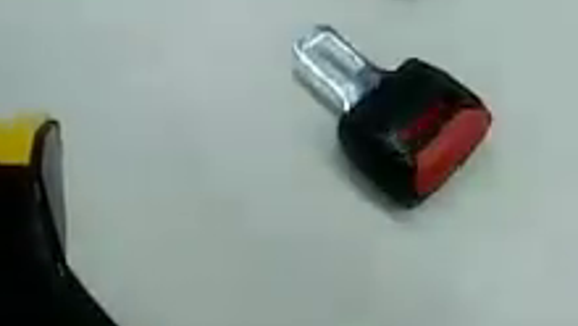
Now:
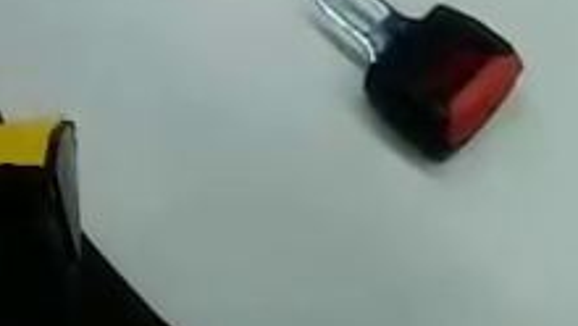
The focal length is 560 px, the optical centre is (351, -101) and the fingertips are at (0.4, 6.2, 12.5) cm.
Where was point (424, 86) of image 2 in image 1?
[395, 136]
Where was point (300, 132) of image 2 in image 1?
[277, 180]
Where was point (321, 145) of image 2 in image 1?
[297, 193]
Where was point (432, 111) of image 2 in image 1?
[401, 162]
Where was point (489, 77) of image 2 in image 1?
[457, 129]
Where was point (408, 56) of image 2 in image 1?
[380, 107]
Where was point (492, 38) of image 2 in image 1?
[461, 90]
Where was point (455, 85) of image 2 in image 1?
[424, 137]
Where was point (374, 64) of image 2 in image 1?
[347, 114]
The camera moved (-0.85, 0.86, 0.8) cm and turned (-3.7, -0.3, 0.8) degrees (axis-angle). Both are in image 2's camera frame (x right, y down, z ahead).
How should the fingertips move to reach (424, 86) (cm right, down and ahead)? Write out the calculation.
In image 1: (395, 136)
Lens distortion: large, but it mostly cancels out here
Without the rotation = (395, 136) rotated by (3.7, 0.3, -0.8) degrees = (400, 94)
Parallax in x = 400 - 424 = -24 px
Pixels from centre = 400 - 351 = 49 px
Depth = (focal length * move right - pixels from centre * move ahead) / parallax = (560 * (-0.85) - 49 * 0.8) / (-24) = (-476 - 39.2) / (-24) = -515.2 / (-24) = 21.5 cm
Right of the camera ≈ 2.9 cm
Down from the camera ≈ 7.5 cm
From the fingertips = (right, down, depth) - fingertips = (2.9, 7.5, 21.5) - (0.4, 6.2, 12.5) = (2.5, 1.3, 9.0) cm
Would closing now pinch that exact spot? no
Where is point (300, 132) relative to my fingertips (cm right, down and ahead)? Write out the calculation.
In image 1: (277, 180)
Lens distortion: too large to triangulate
Depth by eye ≈ 21.0 cm
Right of the camera ≈ -2.0 cm
Down from the camera ≈ 9.3 cm
From the fingertips = (right, down, depth) - fingertips = (-2.0, 9.3, 21.0) - (0.4, 6.2, 12.5) = (-2.4, 3.1, 8.5) cm
Would closing now pinch that exact spot? no
